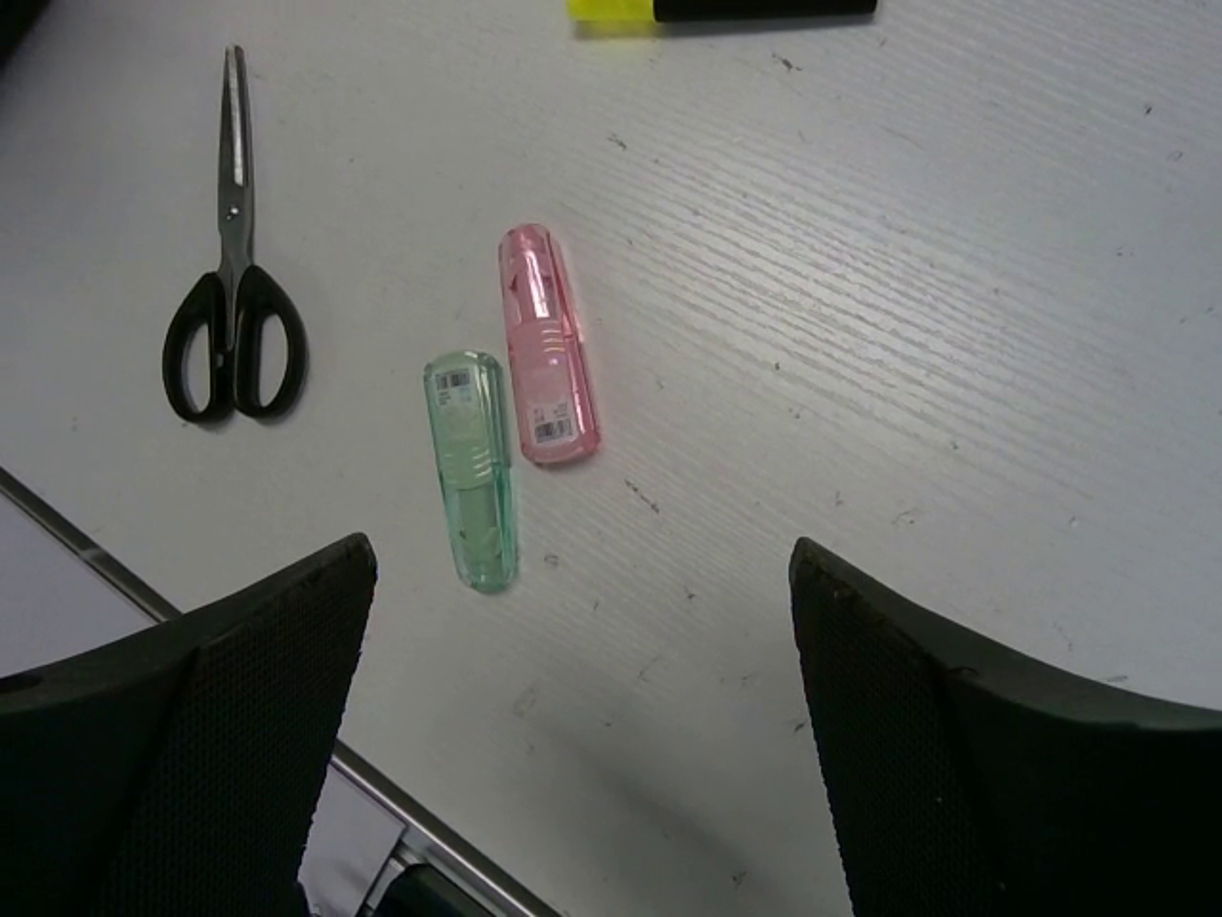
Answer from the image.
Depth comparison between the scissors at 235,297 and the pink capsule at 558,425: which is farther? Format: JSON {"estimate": "scissors"}
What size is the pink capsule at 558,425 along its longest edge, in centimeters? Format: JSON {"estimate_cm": 8.5}
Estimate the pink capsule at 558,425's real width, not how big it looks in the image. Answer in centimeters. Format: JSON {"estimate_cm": 2.5}
